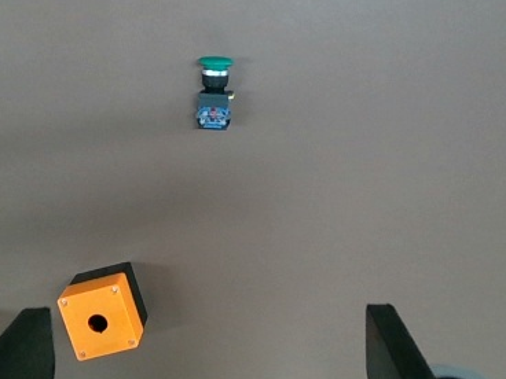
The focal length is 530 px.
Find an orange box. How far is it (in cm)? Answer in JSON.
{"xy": [102, 311], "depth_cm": 59.3}
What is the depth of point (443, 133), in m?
0.61
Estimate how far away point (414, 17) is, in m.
0.59
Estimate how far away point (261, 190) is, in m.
0.63
